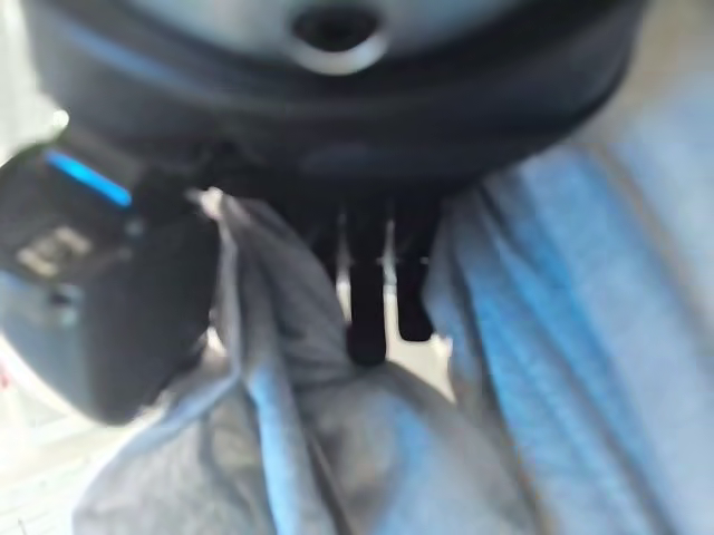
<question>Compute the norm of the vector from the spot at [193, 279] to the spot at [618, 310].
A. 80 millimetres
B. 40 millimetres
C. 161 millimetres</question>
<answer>A. 80 millimetres</answer>
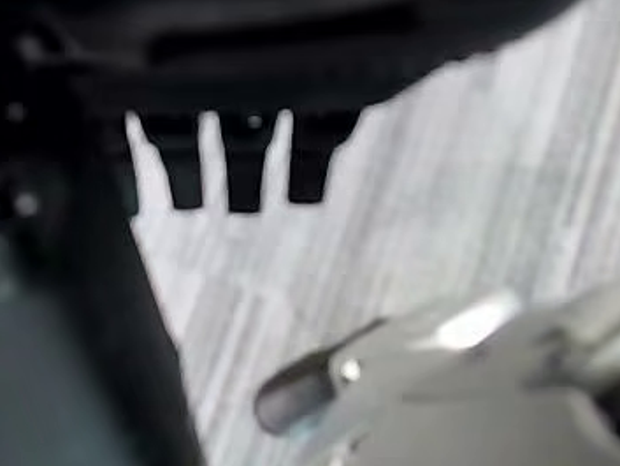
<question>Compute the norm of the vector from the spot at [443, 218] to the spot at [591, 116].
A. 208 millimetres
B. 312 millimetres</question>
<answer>A. 208 millimetres</answer>
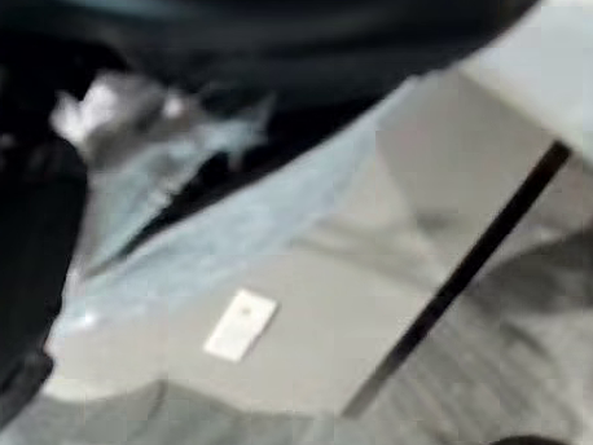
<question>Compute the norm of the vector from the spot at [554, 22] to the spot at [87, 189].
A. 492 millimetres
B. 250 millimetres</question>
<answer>B. 250 millimetres</answer>
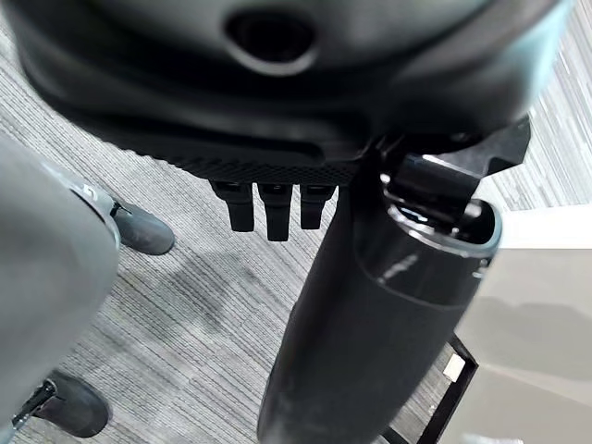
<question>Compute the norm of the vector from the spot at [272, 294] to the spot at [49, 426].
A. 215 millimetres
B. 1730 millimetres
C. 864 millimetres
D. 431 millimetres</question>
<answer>D. 431 millimetres</answer>
